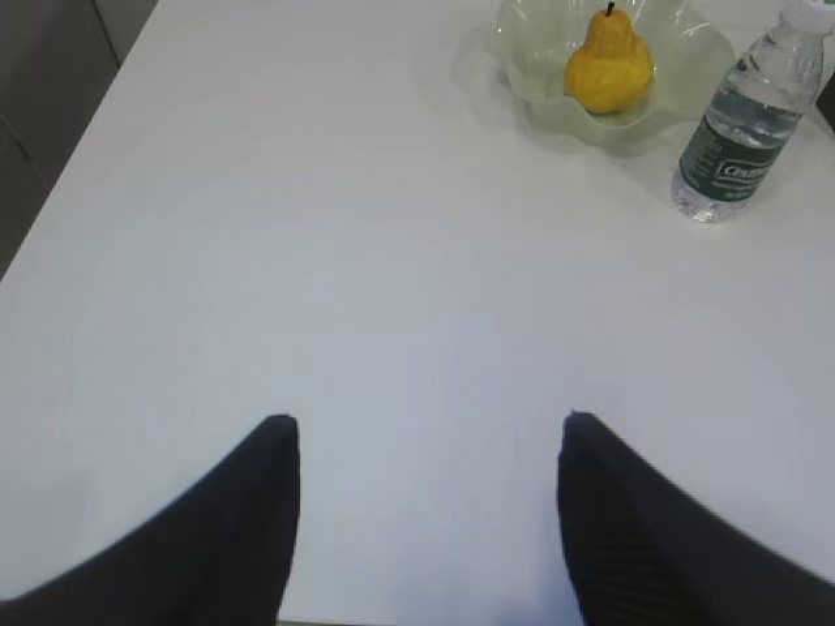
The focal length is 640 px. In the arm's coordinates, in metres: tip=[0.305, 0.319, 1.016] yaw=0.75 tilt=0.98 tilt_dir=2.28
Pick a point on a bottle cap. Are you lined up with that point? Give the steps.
Bottle cap: at (804, 18)
Where the gripper would land if it went straight down: below the image
Offset right in the image ≈ 0.241 m
Offset up in the image ≈ 0.329 m
Image right, in the arm's axes = (cos(yaw), sin(yaw)) = (cos(0.75), sin(0.75)) = (0.732, 0.682)
Image up, in the arm's axes = (-sin(yaw), cos(yaw)) = (-0.682, 0.732)
Move = offset right × image right + offset up × image up = 0.241 × (0.732, 0.682) + 0.329 × (-0.682, 0.732) = (-0.048, 0.405) m
Goal = tip + move = (0.305, 0.319) + (-0.048, 0.405) = (0.257, 0.724) m
Length of the move = √((-0.048)² + 0.405²) = 0.408 m
Lined up (within 0.02 m)? 0.408 ≥ 0.02, so no
